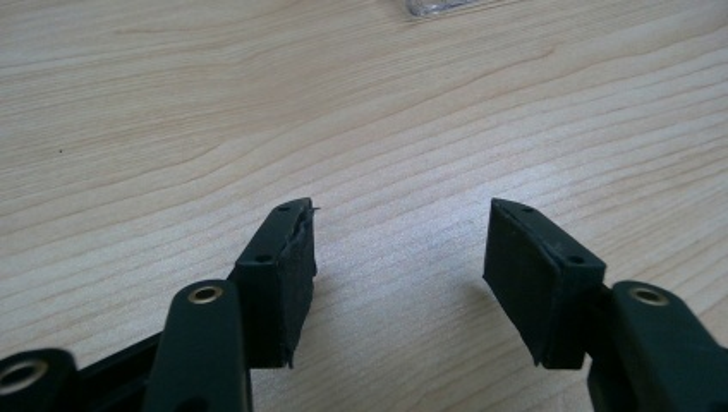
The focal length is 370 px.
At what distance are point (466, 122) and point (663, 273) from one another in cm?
8.3

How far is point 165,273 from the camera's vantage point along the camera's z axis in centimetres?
11.4

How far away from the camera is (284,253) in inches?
2.84

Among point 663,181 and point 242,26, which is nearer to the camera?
point 663,181

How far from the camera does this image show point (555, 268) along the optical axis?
0.224ft

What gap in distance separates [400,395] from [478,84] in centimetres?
12.8

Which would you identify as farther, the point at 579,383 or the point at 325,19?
the point at 325,19

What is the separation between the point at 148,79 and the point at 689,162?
22.2 cm

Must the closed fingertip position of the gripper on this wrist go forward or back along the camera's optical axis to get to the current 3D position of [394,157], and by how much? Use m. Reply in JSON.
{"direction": "forward", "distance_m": 0.026}

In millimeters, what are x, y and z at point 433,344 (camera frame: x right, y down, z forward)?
(19, 38, 103)

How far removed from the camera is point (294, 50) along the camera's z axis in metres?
0.175

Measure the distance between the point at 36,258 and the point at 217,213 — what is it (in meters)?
0.056

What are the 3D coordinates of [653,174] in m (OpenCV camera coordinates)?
(0.106, -0.012, 0.135)

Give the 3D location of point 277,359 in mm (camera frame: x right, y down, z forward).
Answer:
(-17, 30, 72)

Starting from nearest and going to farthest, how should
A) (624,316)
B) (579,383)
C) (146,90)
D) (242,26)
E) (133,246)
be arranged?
(624,316)
(579,383)
(133,246)
(146,90)
(242,26)

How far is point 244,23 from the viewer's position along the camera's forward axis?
18.9cm

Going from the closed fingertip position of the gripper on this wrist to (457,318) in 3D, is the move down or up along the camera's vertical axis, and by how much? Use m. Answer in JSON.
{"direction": "down", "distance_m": 0.025}

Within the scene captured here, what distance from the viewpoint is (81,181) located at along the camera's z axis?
0.134 meters

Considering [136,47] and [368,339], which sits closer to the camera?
[368,339]

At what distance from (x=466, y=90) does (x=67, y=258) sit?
159 mm

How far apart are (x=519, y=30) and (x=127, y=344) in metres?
0.207

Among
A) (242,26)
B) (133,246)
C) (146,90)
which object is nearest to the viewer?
(133,246)

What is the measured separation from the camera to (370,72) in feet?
0.546

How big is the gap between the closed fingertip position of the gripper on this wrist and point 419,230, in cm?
1.3

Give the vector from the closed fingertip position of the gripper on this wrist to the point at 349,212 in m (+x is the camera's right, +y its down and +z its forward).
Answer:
(-0.015, -0.006, 0.013)

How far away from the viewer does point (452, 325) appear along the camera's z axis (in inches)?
4.16

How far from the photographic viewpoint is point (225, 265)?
11.6 centimetres
